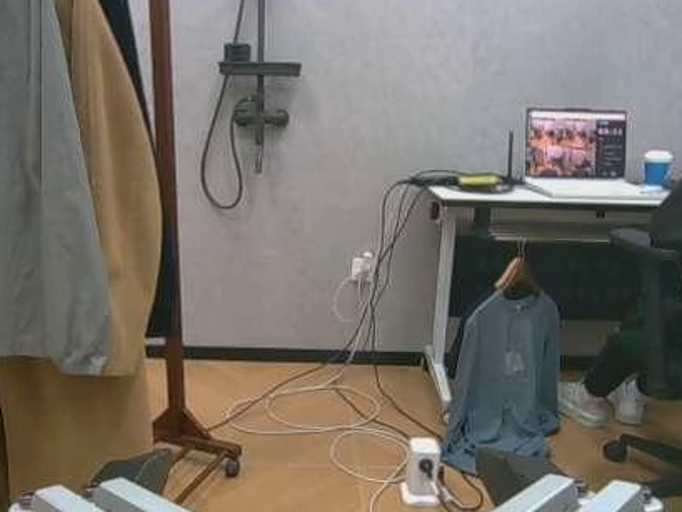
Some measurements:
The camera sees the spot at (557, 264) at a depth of 91 in.
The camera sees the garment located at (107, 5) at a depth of 42 in.
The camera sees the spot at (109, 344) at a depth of 37 in.
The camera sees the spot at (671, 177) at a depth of 96 in.
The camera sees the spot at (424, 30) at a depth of 91 in.
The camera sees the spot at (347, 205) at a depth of 96 in.
